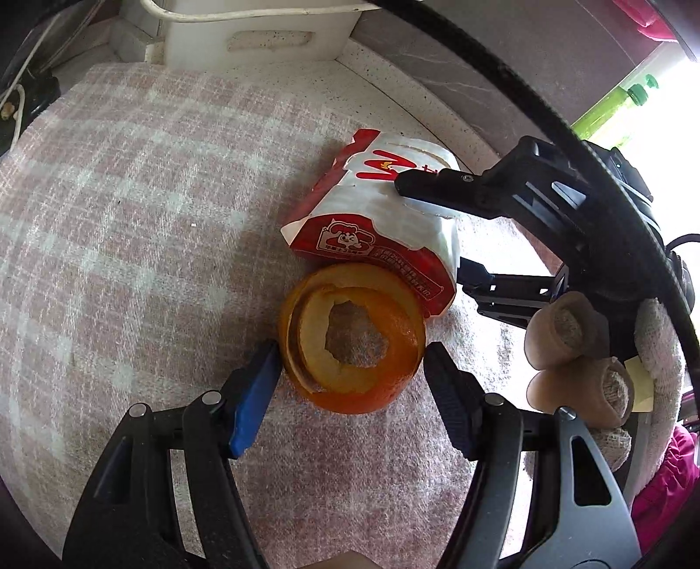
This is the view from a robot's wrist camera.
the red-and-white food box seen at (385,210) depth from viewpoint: 11.9 centimetres.
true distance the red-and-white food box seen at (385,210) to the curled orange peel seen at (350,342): 7.0 centimetres.
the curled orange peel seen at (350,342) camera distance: 14.2 centimetres.
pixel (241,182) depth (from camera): 15.0 centimetres.
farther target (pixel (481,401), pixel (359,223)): Pixel (359,223).
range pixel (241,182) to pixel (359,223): 8.9 centimetres.
